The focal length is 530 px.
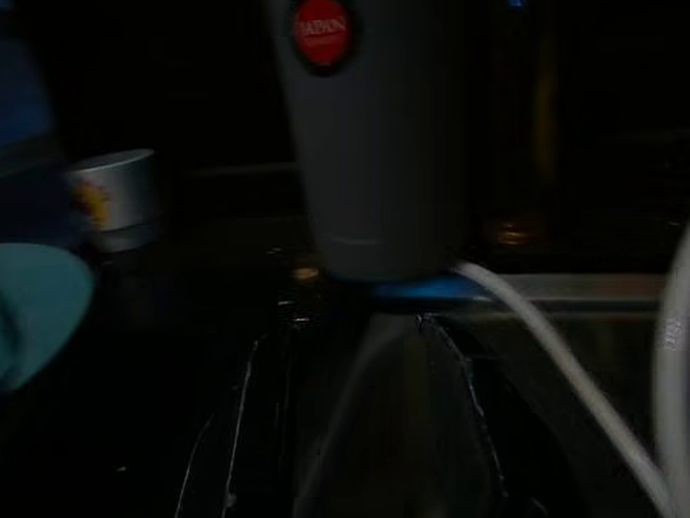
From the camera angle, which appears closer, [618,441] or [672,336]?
[672,336]

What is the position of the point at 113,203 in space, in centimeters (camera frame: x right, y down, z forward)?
(-21.2, -5.1, 47.3)

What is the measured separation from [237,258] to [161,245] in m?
0.11

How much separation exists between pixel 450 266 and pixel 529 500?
30.7cm

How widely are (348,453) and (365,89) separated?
204 mm

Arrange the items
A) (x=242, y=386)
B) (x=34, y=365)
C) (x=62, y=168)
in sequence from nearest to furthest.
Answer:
(x=242, y=386), (x=34, y=365), (x=62, y=168)

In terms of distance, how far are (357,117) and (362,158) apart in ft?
0.08

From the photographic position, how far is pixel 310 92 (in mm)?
317

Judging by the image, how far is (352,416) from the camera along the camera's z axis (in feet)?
1.00

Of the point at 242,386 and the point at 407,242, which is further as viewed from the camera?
the point at 407,242

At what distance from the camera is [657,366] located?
0.714 feet

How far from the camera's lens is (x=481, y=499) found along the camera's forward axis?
0.07m

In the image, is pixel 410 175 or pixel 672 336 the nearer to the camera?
pixel 672 336

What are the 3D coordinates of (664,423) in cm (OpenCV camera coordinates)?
(12.4, 6.4, 21.1)

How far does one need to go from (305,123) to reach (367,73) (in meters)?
0.06

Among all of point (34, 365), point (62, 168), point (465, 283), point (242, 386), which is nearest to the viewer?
point (242, 386)

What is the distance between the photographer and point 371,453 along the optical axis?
32.1 cm

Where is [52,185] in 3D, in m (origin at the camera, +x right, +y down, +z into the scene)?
(-0.264, -0.067, 0.465)

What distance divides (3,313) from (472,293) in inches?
11.17

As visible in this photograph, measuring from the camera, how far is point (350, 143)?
321 mm

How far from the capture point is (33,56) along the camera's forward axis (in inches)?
18.41

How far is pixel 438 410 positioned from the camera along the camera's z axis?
95mm

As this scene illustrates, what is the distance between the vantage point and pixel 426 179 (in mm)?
334
